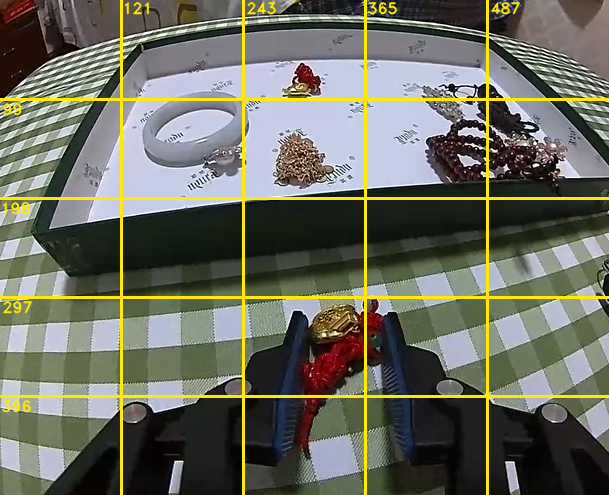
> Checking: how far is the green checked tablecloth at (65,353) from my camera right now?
4.8 inches
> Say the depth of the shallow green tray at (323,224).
5.5 inches
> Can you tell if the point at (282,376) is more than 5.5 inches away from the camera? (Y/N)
N
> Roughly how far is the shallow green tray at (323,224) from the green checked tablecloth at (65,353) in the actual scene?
5.1 inches
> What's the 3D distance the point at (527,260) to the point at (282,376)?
5.4 inches
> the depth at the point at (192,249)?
5.5 inches
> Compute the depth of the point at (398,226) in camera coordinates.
5.9 inches
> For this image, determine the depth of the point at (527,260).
5.9 inches
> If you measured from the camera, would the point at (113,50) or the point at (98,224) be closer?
the point at (98,224)
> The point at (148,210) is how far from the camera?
6.6 inches
